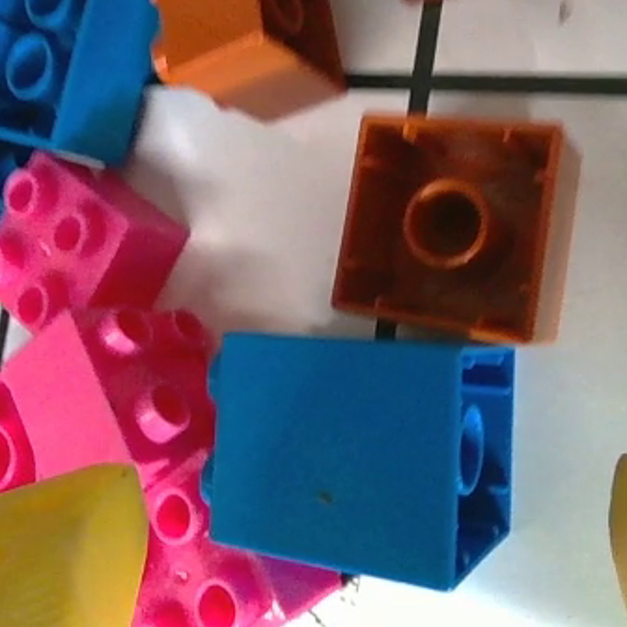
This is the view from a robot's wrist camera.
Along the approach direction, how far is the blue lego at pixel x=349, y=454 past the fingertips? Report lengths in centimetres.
1
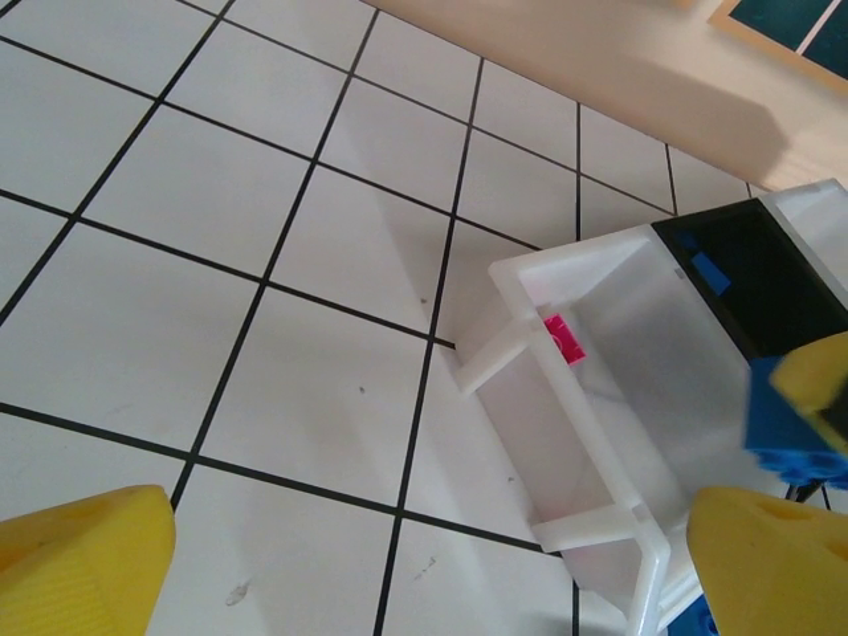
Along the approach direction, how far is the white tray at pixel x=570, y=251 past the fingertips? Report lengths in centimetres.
19
